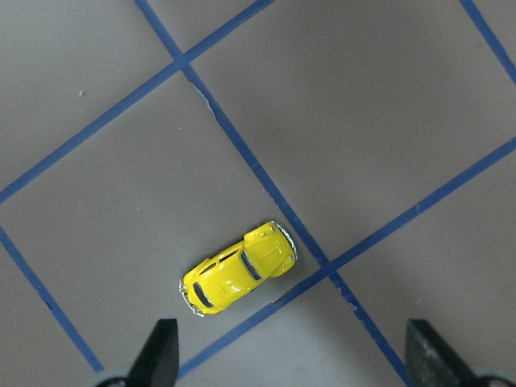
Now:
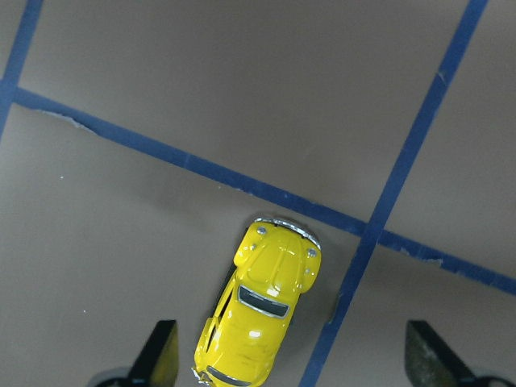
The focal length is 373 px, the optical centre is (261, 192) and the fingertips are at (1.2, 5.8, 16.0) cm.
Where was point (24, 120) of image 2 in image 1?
[180, 83]
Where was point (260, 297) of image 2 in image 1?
[250, 263]
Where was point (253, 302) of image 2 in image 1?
[245, 263]
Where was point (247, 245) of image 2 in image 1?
[259, 232]
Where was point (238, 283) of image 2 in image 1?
[242, 248]
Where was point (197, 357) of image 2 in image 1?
[188, 276]
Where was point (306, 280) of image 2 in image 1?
[279, 270]
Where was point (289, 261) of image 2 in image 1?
[277, 255]
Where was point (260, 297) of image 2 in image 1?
[250, 263]
